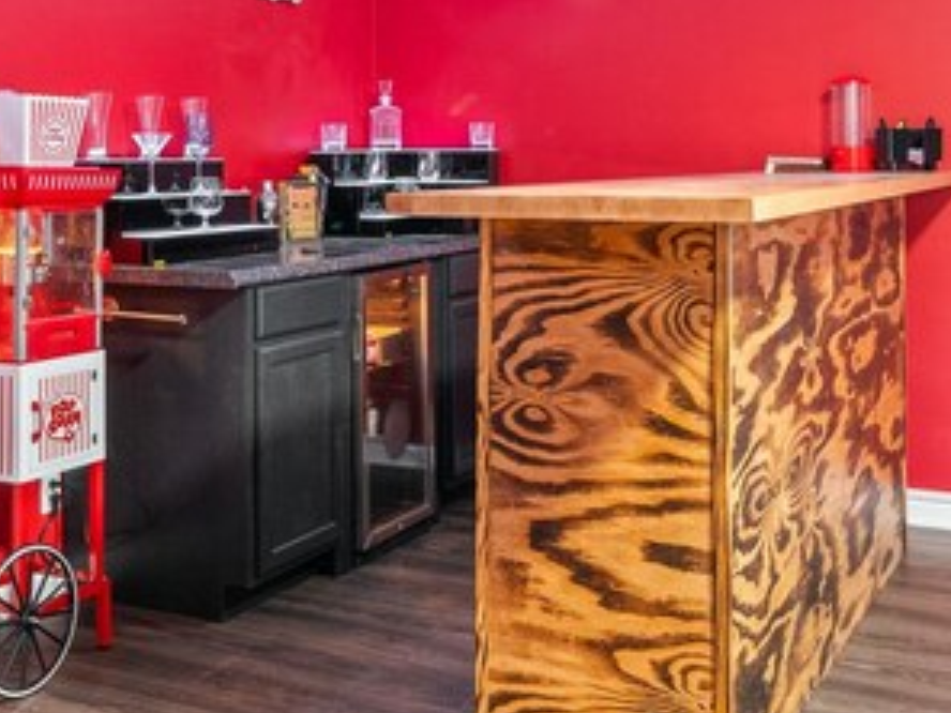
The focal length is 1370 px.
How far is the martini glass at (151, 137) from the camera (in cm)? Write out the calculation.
Edge pixels: (142, 95), (155, 191)
Real size ≈ 30.4 cm
Apparent size = √((155 - 142)² + (191 - 95)²) = 97 px
Depth = focal length · real size / apparent size = 1370 · 30.4 / 97 = 429.4 cm
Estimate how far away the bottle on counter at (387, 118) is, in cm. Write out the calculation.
Edge pixels: (386, 79), (385, 149)
Real size ≈ 28.7 cm
Apparent size = √((386 - 385)² + (149 - 79)²) = 70 px
Depth = focal length · real size / apparent size = 1370 · 28.7 / 70 = 561.7 cm
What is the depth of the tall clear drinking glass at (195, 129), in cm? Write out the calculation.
Edge pixels: (195, 95), (198, 162)
Real size ≈ 21.9 cm
Apparent size = √((198 - 195)² + (162 - 95)²) = 67 px
Depth = focal length · real size / apparent size = 1370 · 21.9 / 67 = 447.8 cm
